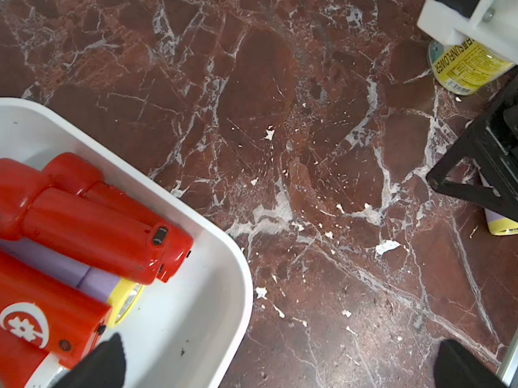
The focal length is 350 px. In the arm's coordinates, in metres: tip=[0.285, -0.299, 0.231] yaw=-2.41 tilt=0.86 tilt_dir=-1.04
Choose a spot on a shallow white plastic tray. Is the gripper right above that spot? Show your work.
Shallow white plastic tray: at (189, 313)
Going straight down, the gripper lands at: (223, 321)
Offset right in the image ≈ -0.026 m
Offset up in the image ≈ 0.006 m
Image right, in the arm's axes = (cos(yaw), sin(yaw)) = (cos(-2.41), sin(-2.41)) = (-0.744, -0.668)
Image up, in the arm's axes = (-sin(yaw), cos(yaw)) = (0.668, -0.744)
Move = offset right * image right + offset up * image up = -0.026 * (-0.744, -0.668) + 0.006 * (0.668, -0.744) = (0.023, 0.013) m
Target = tip + move = (0.285, -0.299) + (0.023, 0.013) = (0.308, -0.286) m
Distance to move = sqrt(0.023^2 + 0.013^2) = 0.026 m
Lined up (within 0.02 m)? 0.026 >= 0.02, so no
